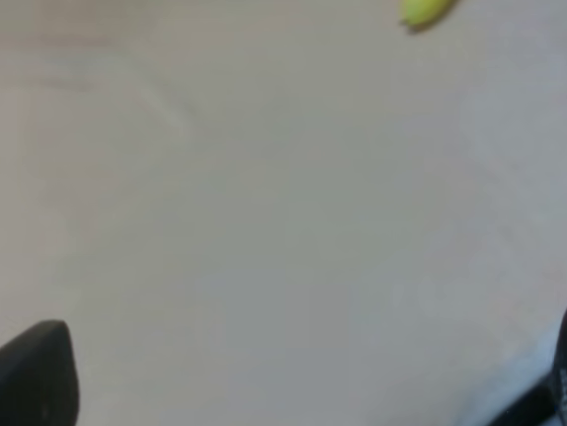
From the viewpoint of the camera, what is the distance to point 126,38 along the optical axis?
0.44 m

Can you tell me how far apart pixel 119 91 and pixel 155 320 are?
164mm

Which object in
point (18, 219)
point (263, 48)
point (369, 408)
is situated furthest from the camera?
point (263, 48)

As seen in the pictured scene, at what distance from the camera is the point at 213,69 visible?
0.43 metres

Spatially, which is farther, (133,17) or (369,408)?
(133,17)

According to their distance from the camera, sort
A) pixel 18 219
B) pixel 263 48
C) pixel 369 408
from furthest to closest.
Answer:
pixel 263 48
pixel 18 219
pixel 369 408

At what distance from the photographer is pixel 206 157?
407 mm

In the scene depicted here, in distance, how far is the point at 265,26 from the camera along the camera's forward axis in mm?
442

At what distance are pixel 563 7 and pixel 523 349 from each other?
0.26 metres

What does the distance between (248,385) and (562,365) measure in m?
0.26

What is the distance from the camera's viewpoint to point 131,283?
378mm

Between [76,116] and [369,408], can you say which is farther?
[76,116]

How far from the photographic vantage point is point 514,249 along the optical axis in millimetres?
385

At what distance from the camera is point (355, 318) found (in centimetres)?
37.0

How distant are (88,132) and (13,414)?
33.7cm

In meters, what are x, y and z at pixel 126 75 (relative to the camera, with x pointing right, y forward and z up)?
(-0.111, 0.427, 0.097)

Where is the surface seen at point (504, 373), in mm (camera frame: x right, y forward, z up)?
(131, 358, -95)

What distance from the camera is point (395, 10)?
0.45m

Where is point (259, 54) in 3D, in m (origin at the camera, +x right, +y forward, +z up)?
(-0.017, 0.434, 0.114)

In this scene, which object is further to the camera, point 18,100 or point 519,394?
point 18,100

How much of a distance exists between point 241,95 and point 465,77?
16.1 centimetres

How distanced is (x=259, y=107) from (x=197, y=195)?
7.8 cm

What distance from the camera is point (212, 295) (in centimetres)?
37.5
